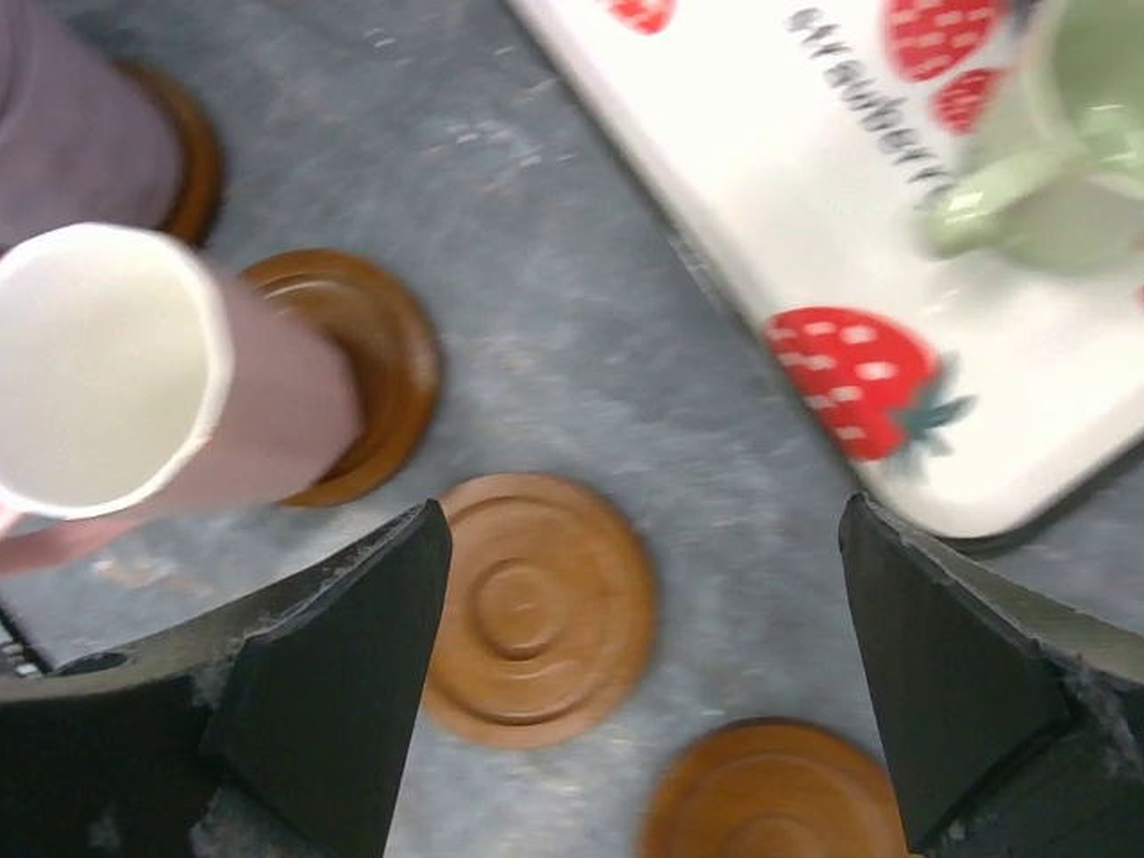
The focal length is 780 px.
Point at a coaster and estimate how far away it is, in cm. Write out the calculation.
Position in the image: (547, 624)
Endpoints: (531, 748), (556, 478)
Apparent span = sqrt((556 - 531)^2 + (748 - 478)^2) = 271 px
Real span ≈ 10.7 cm
Distance = focal length * real span / apparent span = 780 * 10.7 / 271 = 30.8 cm
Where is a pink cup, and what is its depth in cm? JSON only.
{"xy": [147, 401], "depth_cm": 25.4}
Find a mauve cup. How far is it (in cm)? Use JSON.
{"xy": [38, 142], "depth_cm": 26.3}
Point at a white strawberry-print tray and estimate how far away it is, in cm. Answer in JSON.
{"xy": [985, 374], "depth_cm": 31.2}
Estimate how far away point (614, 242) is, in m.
0.331
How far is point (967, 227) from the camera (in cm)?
24.9
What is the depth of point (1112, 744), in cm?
6.2
